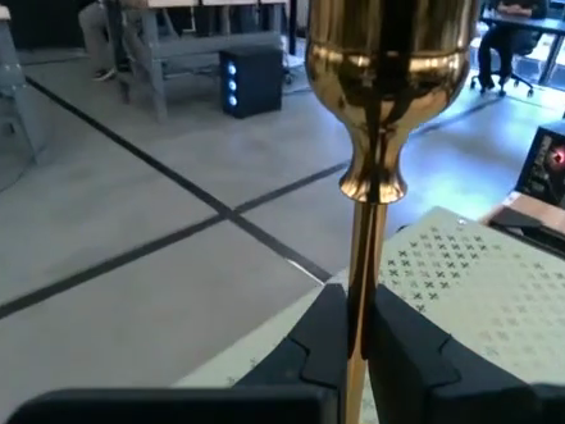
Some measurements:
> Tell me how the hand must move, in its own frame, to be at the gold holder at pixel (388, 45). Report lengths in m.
right 0.002 meters, up 0.062 meters and back 0.020 meters
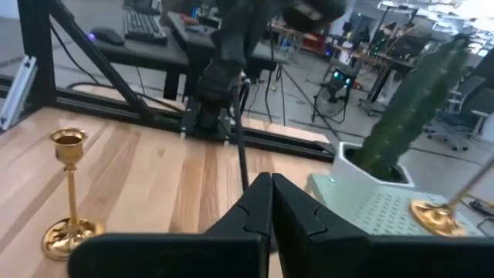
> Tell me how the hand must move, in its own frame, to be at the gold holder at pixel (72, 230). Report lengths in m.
left 0.233 meters, down 0.162 meters and forward 0.162 meters
